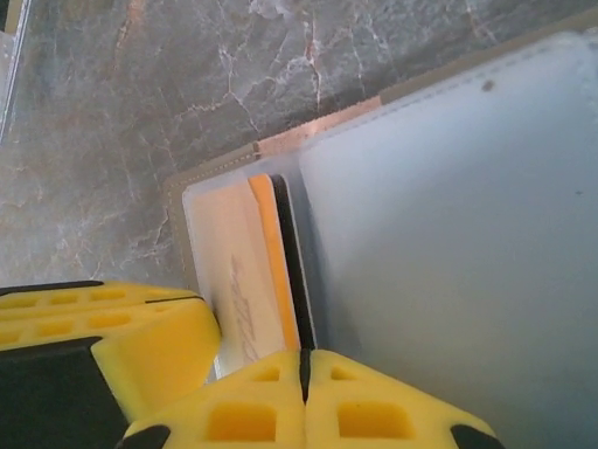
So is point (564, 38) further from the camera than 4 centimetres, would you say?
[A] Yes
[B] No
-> [A]
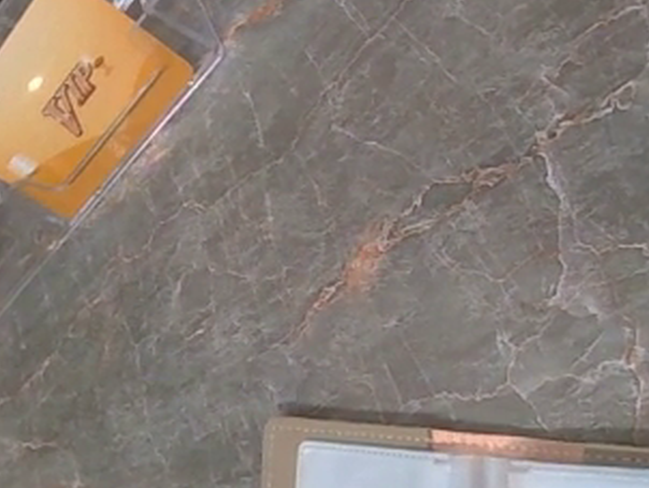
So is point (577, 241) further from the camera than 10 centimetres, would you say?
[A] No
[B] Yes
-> [B]
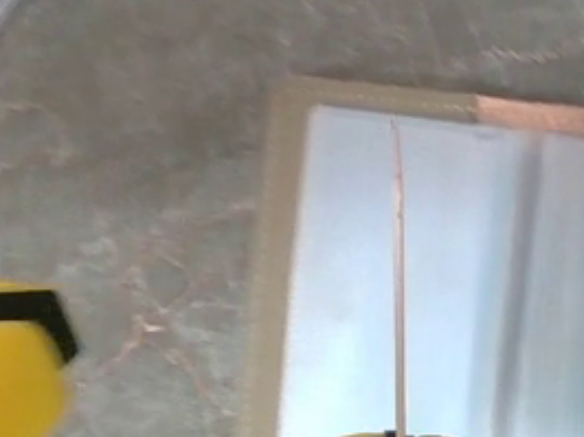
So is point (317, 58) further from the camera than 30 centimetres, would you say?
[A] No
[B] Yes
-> [A]
